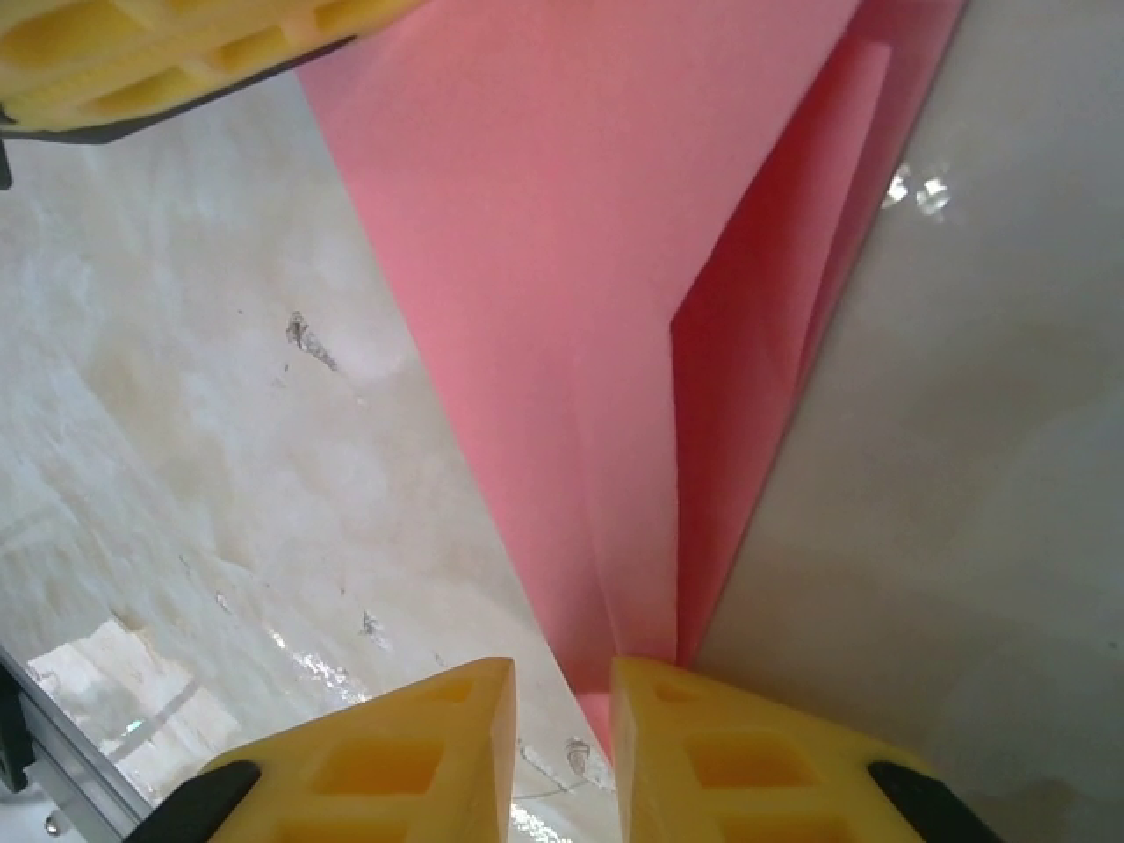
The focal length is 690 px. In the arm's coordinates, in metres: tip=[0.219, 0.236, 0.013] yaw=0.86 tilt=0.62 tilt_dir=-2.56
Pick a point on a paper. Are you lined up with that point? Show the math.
Paper: at (562, 264)
Going straight down, the gripper lands at: (585, 672)
Error right in the image ≈ -0.002 m
Error up in the image ≈ 0.056 m
Image right, in the arm's axes = (cos(yaw), sin(yaw)) = (cos(0.86), sin(0.86)) = (0.652, 0.758)
Image up, in the arm's axes = (-sin(yaw), cos(yaw)) = (-0.758, 0.652)
Move = error right × image right + error up × image up = -0.002 × (0.652, 0.758) + 0.056 × (-0.758, 0.652) = (-0.044, 0.035) m
New position = tip + move = (0.219, 0.236) + (-0.044, 0.035) = (0.175, 0.271) m
Distance to move = √((-0.044)² + 0.035²) = 0.056 m
Lined up (within 0.02 m)? 0.056 ≥ 0.02, so no
